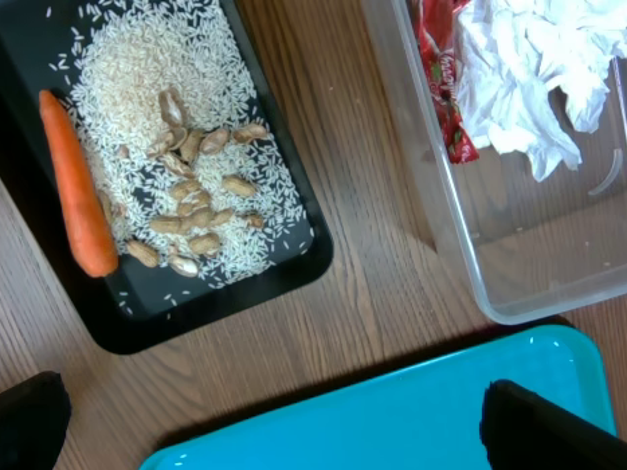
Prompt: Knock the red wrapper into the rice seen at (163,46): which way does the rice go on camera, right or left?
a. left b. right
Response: a

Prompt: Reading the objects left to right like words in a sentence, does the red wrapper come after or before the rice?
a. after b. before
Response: a

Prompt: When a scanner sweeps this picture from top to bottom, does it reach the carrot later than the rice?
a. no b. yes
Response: b

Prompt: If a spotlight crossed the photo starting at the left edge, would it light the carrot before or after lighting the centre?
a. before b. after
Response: a

